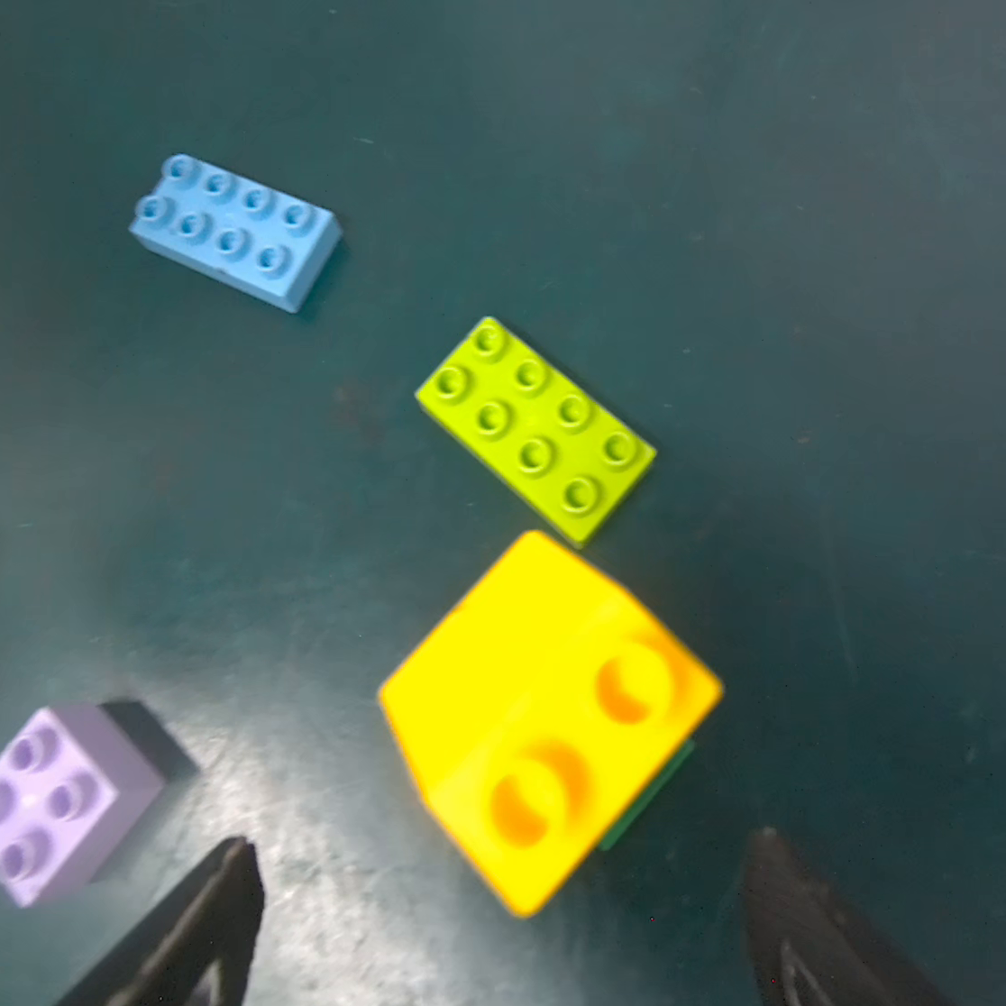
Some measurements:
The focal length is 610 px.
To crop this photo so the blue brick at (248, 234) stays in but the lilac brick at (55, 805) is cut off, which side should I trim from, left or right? left
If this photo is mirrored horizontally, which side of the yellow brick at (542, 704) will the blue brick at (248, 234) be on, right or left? right
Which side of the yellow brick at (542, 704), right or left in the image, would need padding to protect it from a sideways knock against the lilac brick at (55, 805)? left
